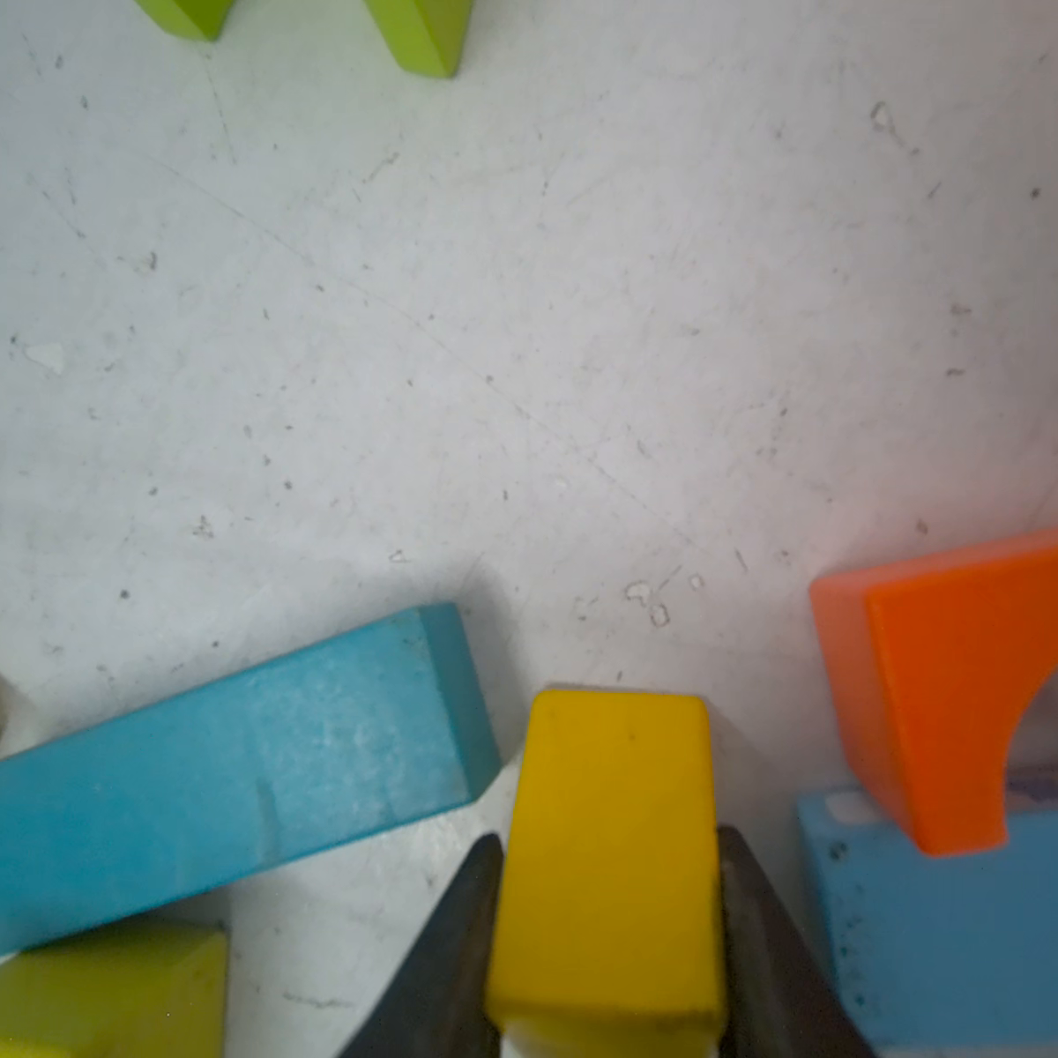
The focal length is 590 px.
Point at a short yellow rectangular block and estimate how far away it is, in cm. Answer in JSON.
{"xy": [607, 979], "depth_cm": 7.2}
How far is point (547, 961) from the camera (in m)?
0.07
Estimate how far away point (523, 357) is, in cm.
10.5
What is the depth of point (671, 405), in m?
0.10
